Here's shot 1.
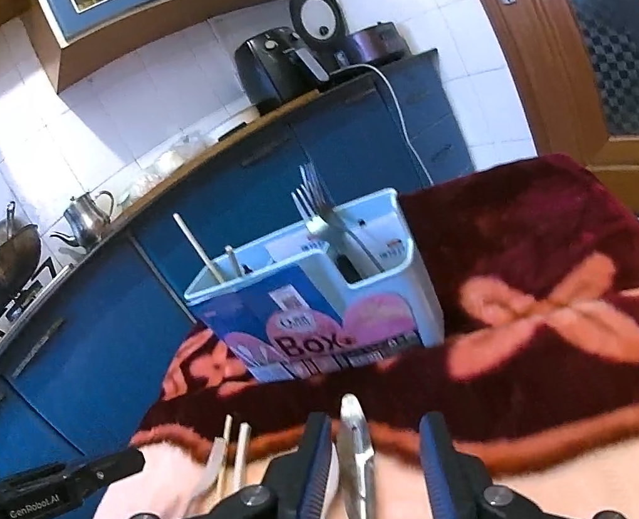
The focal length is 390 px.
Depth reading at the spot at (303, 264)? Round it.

~26 centimetres

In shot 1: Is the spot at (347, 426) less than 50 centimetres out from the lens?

yes

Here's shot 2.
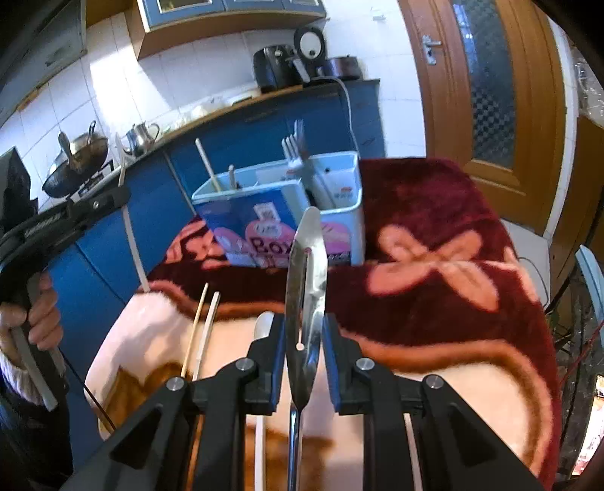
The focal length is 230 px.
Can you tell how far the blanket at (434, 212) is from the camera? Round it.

~28 centimetres

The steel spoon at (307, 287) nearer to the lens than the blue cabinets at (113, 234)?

yes

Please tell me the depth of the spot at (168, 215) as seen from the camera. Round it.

~62 centimetres

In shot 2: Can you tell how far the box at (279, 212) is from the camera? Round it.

~21 centimetres

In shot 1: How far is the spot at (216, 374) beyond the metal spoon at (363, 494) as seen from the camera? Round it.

~24 centimetres

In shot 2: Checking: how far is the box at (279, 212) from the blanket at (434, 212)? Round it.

~22 centimetres

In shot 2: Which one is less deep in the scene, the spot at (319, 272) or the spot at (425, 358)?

the spot at (319, 272)

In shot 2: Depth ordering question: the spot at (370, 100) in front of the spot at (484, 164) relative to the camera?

no

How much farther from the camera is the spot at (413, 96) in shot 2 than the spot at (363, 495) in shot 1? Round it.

76 centimetres

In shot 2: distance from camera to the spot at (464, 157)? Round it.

~97 centimetres

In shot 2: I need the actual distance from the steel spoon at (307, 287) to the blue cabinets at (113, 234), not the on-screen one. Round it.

~68 centimetres

